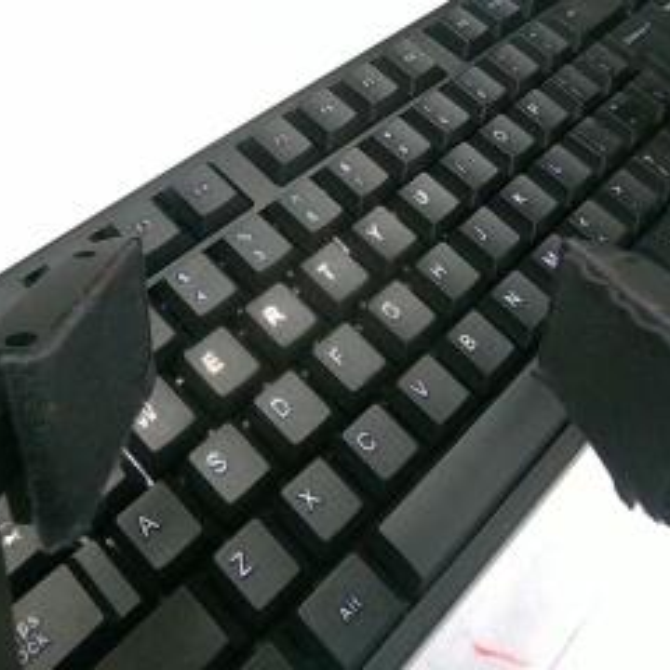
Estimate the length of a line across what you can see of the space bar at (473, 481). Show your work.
Physical size ≈ 1.6 cm
Opposite edges: (445, 457), (498, 502)
Apparent size = sqrt((498 - 445)^2 + (502 - 457)^2) = 70 px
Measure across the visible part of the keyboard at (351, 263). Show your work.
Physical size ≈ 13.2 cm
Opposite edges: (261, 116), (516, 529)
Apparent size = sqrt((516 - 261)^2 + (529 - 116)^2) = 485 px
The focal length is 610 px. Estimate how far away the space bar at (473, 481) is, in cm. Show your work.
Depth = focal length * physical size / apparent size = 610 * 1.6 / 70 = 13.9 cm
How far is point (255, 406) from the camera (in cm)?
13.7
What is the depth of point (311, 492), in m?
0.131
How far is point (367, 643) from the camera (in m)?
0.121
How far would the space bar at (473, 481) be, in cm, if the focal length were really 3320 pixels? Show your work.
Depth = focal length * physical size / apparent size = 3320 * 1.6 / 70 = 75.9 cm
